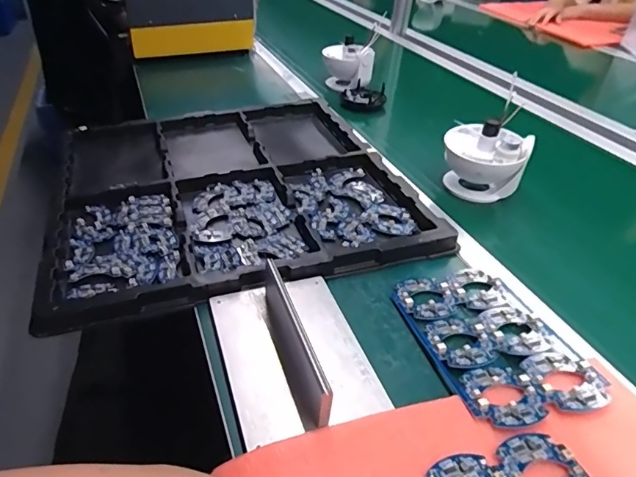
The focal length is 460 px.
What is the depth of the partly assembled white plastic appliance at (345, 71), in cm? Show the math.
Edge pixels: (322, 57), (374, 57)
Real size ~ 12.4 cm
Size in pixels = 374 - 322 = 52 px
Depth = focal length * real size / size in pixels = 460 * 12.4 / 52 = 109.7 cm
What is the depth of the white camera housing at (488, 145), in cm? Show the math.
Edge pixels: (512, 75), (512, 194)
Real size ~ 18.8 cm
Size in pixels = 194 - 75 = 119 px
Depth = focal length * real size / size in pixels = 460 * 18.8 / 119 = 72.7 cm
